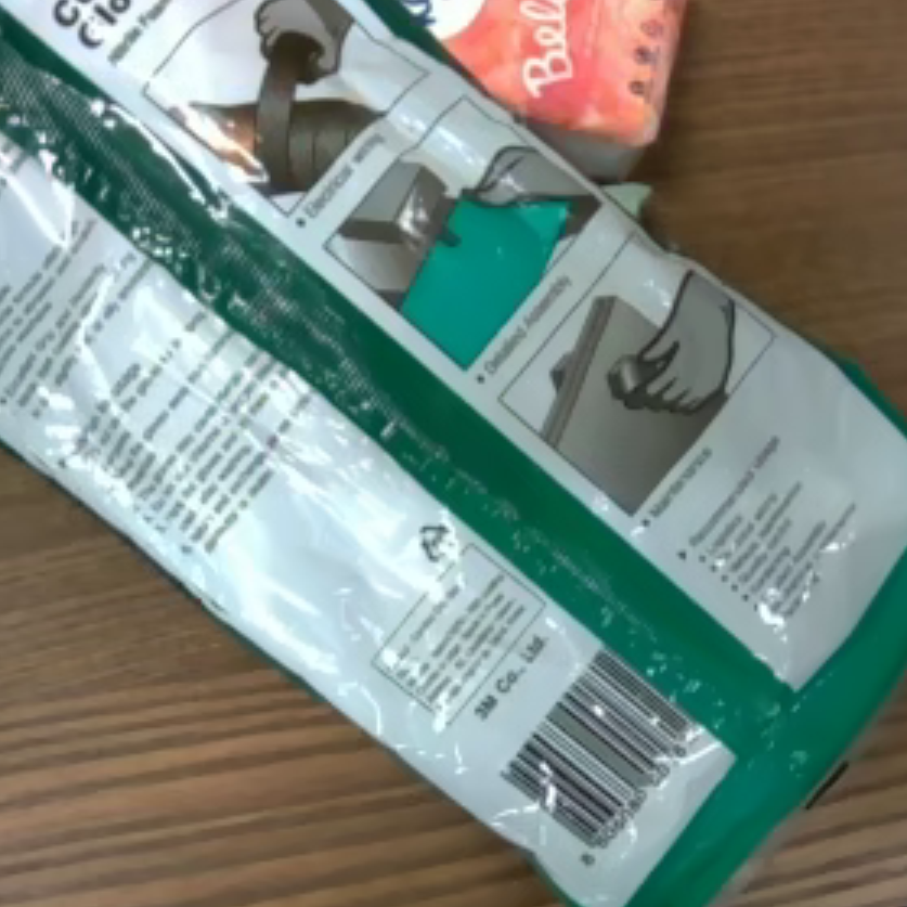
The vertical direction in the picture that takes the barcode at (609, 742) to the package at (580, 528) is up.
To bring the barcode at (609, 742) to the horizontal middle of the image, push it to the left.
